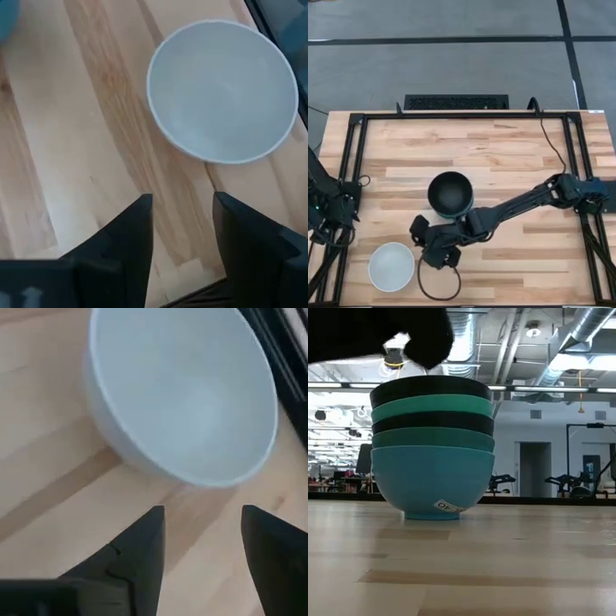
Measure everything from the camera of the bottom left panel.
Operator: If I'm looking through this camera, how far away is the spot at (255, 555)? Answer in mm. Roughly is fine.
Robot: ~89 mm.
Operator: is the white bowl @ (188, 399) further away than 150 mm from cam
Robot: Yes.
Operator: What's the distance to the spot at (12, 408) from the camera position? Answer in mm. Roughly is fine.
Robot: ~197 mm.
Operator: Is the spot at (45, 554) nearer than 400 mm to the camera or not?
Robot: Yes.
Operator: What distance is the spot at (297, 590) from the camera at? Answer in mm. Roughly is fine.
Robot: ~65 mm.
Operator: Please compare the spot at (27, 460) and the spot at (241, 496) and say which is nearer to the camera.
Robot: The spot at (27, 460).
